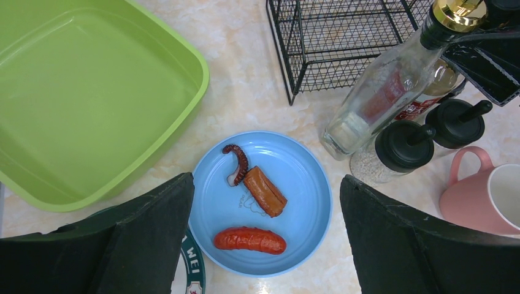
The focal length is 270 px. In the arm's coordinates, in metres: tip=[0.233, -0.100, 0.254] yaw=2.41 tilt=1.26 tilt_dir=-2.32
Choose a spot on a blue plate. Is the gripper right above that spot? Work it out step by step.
Blue plate: at (226, 208)
Going straight down, the gripper lands at: (254, 225)
Offset right in the image ≈ -0.041 m
Offset up in the image ≈ 0.023 m
Image right, in the arm's axes = (cos(yaw), sin(yaw)) = (cos(2.41), sin(2.41)) = (-0.744, 0.668)
Image up, in the arm's axes = (-sin(yaw), cos(yaw)) = (-0.668, -0.744)
Move = offset right · image right + offset up · image up = -0.041 · (-0.744, 0.668) + 0.023 · (-0.668, -0.744) = (0.015, -0.044) m
Goal = tip + move = (0.233, -0.100) + (0.015, -0.044) = (0.248, -0.144) m
Distance to move = √(0.015² + (-0.044)²) = 0.046 m
Lined up (within 0.02 m)? 0.046 ≥ 0.02, so no
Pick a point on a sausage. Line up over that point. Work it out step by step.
Sausage: at (255, 239)
Going straight down, the gripper lands at: (254, 225)
Offset right in the image ≈ 0.000 m
Offset up in the image ≈ -0.019 m
Image right, in the arm's axes = (cos(yaw), sin(yaw)) = (cos(2.41), sin(2.41)) = (-0.744, 0.668)
Image up, in the arm's axes = (-sin(yaw), cos(yaw)) = (-0.668, -0.744)
Move = offset right · image right + offset up · image up = 0.000 · (-0.744, 0.668) + (-0.019) · (-0.668, -0.744) = (0.013, 0.014) m
Goal = tip + move = (0.233, -0.100) + (0.013, 0.014) = (0.246, -0.086) m
Distance to move = √(0.013² + 0.014²) = 0.019 m
Already lined up (within 0.02 m)? 0.019 < 0.02, so yes
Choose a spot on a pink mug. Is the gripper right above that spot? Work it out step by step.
Pink mug: at (479, 202)
Going straight down, the gripper lands at: (254, 225)
Offset right in the image ≈ 0.269 m
Offset up in the image ≈ 0.019 m
Image right, in the arm's axes = (cos(yaw), sin(yaw)) = (cos(2.41), sin(2.41)) = (-0.744, 0.668)
Image up, in the arm's axes = (-sin(yaw), cos(yaw)) = (-0.668, -0.744)
Move = offset right · image right + offset up · image up = 0.269 · (-0.744, 0.668) + 0.019 · (-0.668, -0.744) = (-0.213, 0.166) m
Goal = tip + move = (0.233, -0.100) + (-0.213, 0.166) = (0.020, 0.066) m
Distance to move = √((-0.213)² + 0.166²) = 0.270 m
Lined up (within 0.02 m)? 0.270 ≥ 0.02, so no
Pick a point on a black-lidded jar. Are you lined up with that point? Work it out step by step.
Black-lidded jar: at (396, 152)
Going straight down, the gripper lands at: (254, 225)
Offset right in the image ≈ 0.161 m
Offset up in the image ≈ 0.071 m
Image right, in the arm's axes = (cos(yaw), sin(yaw)) = (cos(2.41), sin(2.41)) = (-0.744, 0.668)
Image up, in the arm's axes = (-sin(yaw), cos(yaw)) = (-0.668, -0.744)
Move = offset right · image right + offset up · image up = 0.161 · (-0.744, 0.668) + 0.071 · (-0.668, -0.744) = (-0.167, 0.055) m
Goal = tip + move = (0.233, -0.100) + (-0.167, 0.055) = (0.066, -0.045) m
Distance to move = √((-0.167)² + 0.055²) = 0.176 m
Lined up (within 0.02 m)? 0.176 ≥ 0.02, so no
